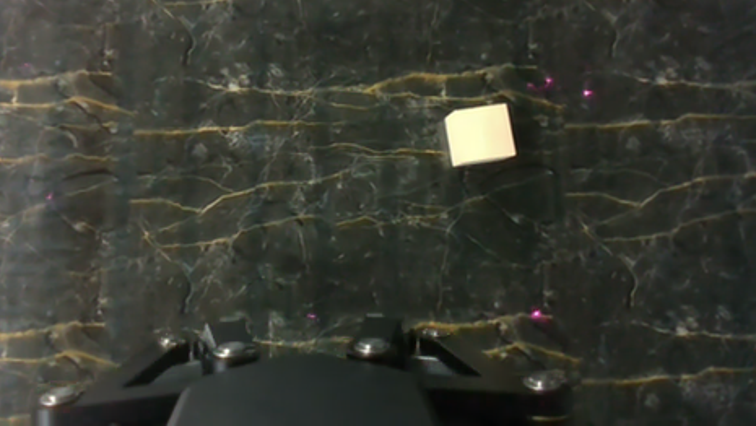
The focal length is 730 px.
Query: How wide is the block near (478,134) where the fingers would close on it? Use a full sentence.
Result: Edge to edge, the block near (478,134) spans 40 millimetres.
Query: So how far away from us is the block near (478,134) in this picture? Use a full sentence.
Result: The distance from the camera to the block near (478,134) comes out to 417 millimetres.
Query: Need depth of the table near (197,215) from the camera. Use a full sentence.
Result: The distance between the lens and the table near (197,215) is 433 millimetres.
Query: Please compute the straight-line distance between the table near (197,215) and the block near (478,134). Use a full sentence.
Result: The 3D distance between the table near (197,215) and the block near (478,134) comes to 170 millimetres.
